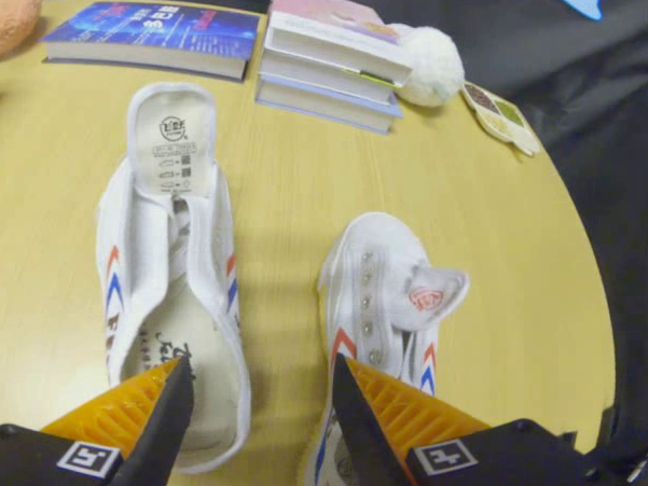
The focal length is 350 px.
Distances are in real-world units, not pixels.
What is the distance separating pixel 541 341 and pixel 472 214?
182 millimetres

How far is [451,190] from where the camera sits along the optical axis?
0.393 metres

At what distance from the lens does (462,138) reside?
1.576 feet

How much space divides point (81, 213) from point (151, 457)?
0.741 feet

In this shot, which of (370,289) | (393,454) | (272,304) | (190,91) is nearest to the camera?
(393,454)

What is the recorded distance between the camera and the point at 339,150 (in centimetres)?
36.4

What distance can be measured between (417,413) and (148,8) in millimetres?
587

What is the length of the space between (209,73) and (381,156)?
22.7 cm

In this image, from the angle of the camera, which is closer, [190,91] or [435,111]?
[190,91]

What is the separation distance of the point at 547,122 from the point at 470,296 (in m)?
0.799

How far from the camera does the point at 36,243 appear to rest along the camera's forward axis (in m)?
0.198

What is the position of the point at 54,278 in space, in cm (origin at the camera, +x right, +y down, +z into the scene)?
(-18.4, 3.1, 19.2)

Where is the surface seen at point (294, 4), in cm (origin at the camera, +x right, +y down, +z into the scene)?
(-2.4, -34.7, 35.2)

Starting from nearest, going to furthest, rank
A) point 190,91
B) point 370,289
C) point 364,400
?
point 364,400 < point 190,91 < point 370,289

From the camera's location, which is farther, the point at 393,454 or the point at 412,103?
the point at 412,103

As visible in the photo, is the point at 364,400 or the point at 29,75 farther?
the point at 29,75

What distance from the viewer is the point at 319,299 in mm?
245

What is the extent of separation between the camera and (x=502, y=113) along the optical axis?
558mm

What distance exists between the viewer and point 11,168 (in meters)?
0.216

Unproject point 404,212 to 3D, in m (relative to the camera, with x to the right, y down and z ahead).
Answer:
(0.081, -0.033, 0.343)

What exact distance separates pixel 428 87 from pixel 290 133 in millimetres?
215

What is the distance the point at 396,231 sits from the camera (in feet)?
0.826

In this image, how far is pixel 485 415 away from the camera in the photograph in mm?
248
